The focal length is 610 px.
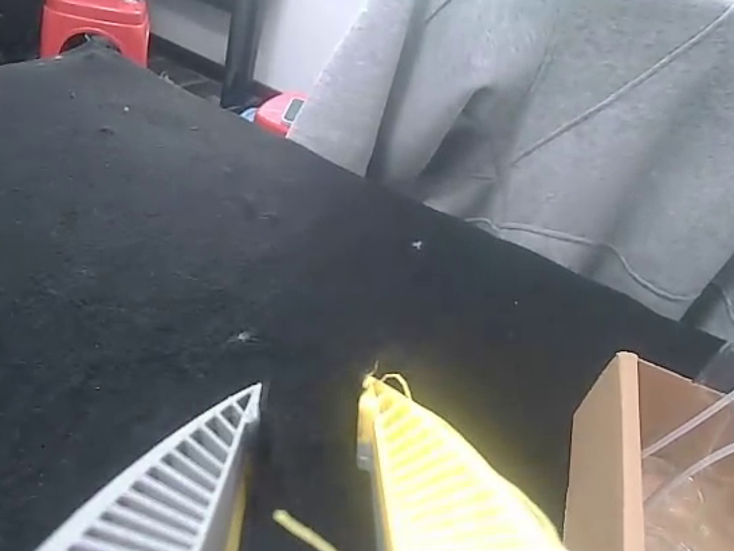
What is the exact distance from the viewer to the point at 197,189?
426 millimetres

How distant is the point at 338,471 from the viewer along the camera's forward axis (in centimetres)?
27.0

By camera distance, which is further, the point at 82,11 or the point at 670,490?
the point at 82,11

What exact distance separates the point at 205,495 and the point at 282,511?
16.4 centimetres

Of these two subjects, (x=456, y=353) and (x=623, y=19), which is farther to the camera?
(x=623, y=19)

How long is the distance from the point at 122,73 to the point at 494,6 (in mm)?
336

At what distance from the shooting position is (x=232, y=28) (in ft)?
6.773

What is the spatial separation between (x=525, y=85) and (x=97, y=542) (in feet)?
1.877

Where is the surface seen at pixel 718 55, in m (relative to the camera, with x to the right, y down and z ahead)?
(0.290, -0.182, 0.524)

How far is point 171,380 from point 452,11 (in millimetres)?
439

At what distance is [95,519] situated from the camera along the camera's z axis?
0.282ft

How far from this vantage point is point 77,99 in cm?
47.9

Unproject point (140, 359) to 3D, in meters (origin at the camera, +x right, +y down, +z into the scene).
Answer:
(-0.110, 0.041, 0.289)

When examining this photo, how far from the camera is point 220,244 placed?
0.384 m

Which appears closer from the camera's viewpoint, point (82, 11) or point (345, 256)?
point (345, 256)

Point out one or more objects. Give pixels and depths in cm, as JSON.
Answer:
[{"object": "bottle", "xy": [722, 429], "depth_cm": 25.3}, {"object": "box wall", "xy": [601, 469], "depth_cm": 25.5}]

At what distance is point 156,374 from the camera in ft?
0.936

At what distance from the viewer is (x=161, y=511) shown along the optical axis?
0.089m
